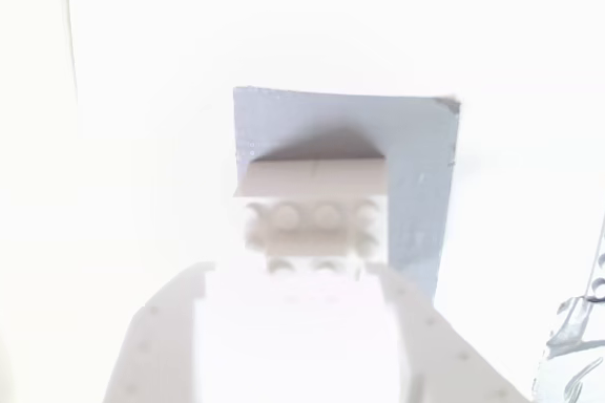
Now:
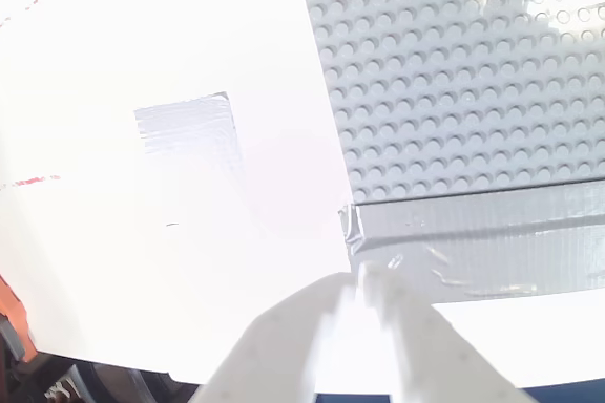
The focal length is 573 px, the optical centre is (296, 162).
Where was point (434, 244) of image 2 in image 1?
out of view
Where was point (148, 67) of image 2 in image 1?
[317, 56]
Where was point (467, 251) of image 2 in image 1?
out of view
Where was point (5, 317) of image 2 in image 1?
out of view
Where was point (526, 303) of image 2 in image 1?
out of view
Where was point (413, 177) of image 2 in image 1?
out of view
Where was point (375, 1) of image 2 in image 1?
out of view
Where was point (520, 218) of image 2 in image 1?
out of view
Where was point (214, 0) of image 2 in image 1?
out of view
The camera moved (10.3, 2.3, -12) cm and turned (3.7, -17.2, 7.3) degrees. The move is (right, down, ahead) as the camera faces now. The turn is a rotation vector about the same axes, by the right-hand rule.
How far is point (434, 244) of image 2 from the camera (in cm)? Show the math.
Same point in image 1: out of view, so can't triangulate
Depth by eye ≈ 21.2 cm
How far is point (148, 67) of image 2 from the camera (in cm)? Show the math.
Same point in image 1: (317, 56)
Lens distortion: too large to triangulate
Depth by eye ≈ 23.8 cm
